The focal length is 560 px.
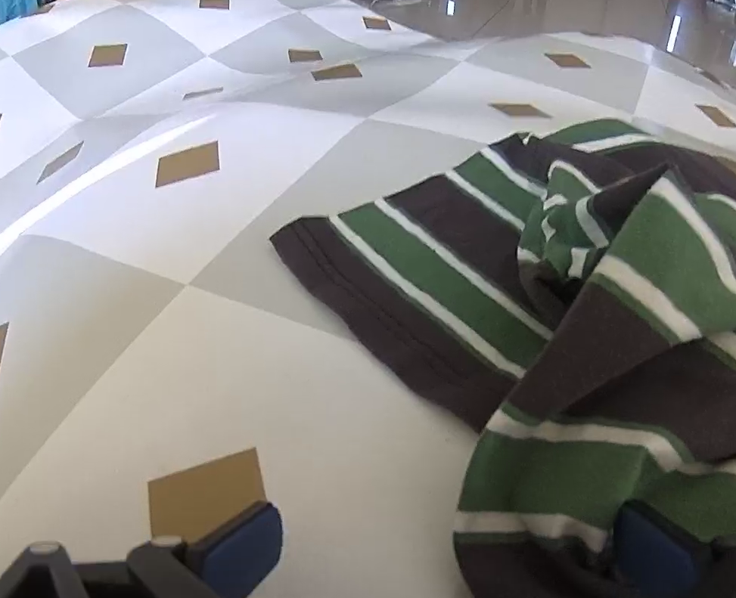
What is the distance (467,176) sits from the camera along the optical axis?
12.79 inches

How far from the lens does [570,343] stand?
15.4cm

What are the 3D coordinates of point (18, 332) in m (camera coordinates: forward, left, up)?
(0.256, 0.185, -0.010)

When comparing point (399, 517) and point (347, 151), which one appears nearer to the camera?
point (399, 517)

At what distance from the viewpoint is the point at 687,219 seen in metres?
0.154

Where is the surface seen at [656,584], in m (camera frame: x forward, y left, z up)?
(0.096, -0.060, -0.060)

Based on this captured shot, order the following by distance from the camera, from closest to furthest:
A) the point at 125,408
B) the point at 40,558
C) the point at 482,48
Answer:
the point at 40,558
the point at 125,408
the point at 482,48

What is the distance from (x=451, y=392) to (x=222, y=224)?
0.553ft

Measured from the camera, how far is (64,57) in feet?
1.882

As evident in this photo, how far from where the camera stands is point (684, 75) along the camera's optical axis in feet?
1.936

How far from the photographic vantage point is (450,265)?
0.269 meters

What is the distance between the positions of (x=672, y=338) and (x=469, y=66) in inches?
17.41

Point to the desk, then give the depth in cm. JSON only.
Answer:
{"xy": [94, 281], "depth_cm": 28.1}

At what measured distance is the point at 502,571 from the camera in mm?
140

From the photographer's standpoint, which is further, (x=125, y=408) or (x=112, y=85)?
(x=112, y=85)

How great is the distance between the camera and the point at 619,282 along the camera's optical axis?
0.152 m

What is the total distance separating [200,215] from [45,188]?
18.5 centimetres

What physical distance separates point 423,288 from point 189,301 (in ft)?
0.367
